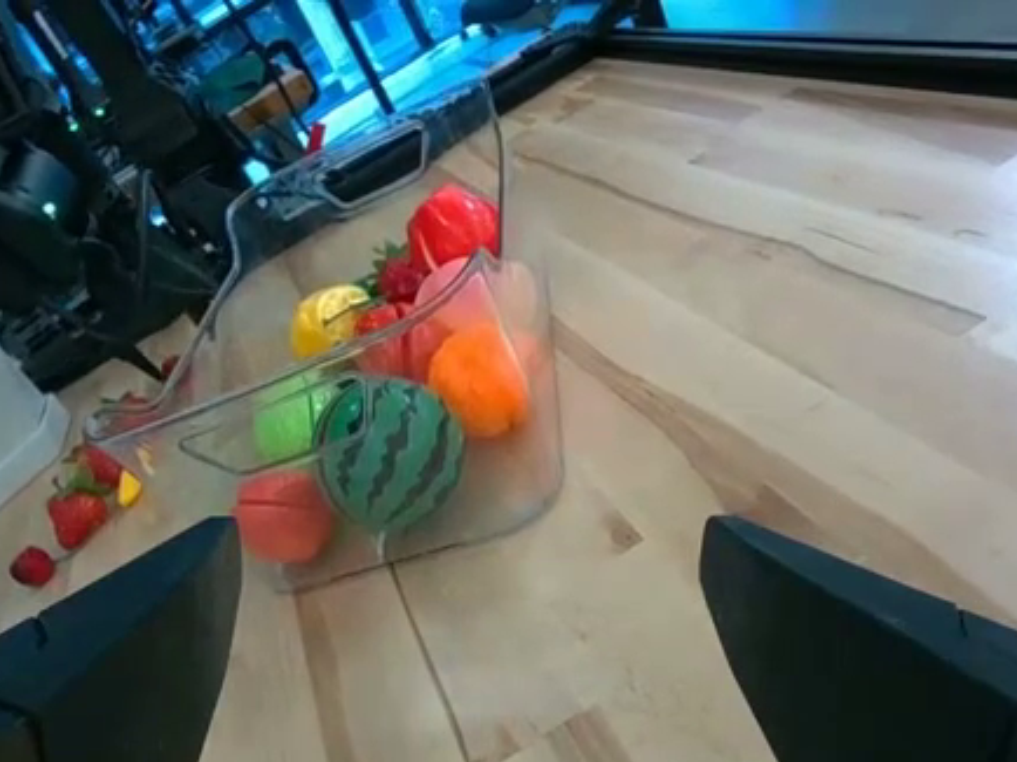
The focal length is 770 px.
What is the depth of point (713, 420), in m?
0.294
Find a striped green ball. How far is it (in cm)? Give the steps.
Position in the image: (390, 460)
Opposite edges: (322, 454), (462, 454)
Size in the image = 462 - 322 = 140 px
Real size ~ 5.4 cm
Depth = focal length * real size / size in the image = 770 * 5.4 / 140 = 29.7 cm
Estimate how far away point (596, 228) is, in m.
0.457
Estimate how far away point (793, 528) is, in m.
0.242
